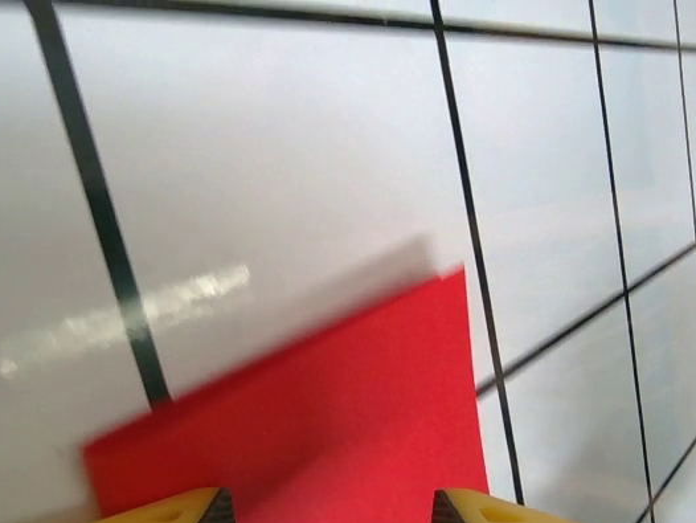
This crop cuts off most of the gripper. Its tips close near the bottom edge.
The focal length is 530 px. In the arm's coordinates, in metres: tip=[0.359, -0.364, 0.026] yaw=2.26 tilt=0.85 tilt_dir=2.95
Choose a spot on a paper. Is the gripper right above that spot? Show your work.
Paper: at (340, 437)
Spot straight below the gripper: (275, 490)
Error right in the picture ≈ 0.018 m
Error up in the picture ≈ 0.009 m
Picture right, in the arm's axes = (cos(yaw), sin(yaw)) = (cos(2.26), sin(2.26)) = (-0.636, 0.772)
Picture up, in the arm's axes = (-sin(yaw), cos(yaw)) = (-0.772, -0.636)
Move = error right · picture right + error up · picture up = 0.018 · (-0.636, 0.772) + 0.009 · (-0.772, -0.636) = (-0.018, 0.008) m
Goal = tip + move = (0.359, -0.364) + (-0.018, 0.008) = (0.341, -0.356) m
Distance to move = √((-0.018)² + 0.008²) = 0.01970 m
Lined up (within 0.02 m)? 0.01970 < 0.02, so yes
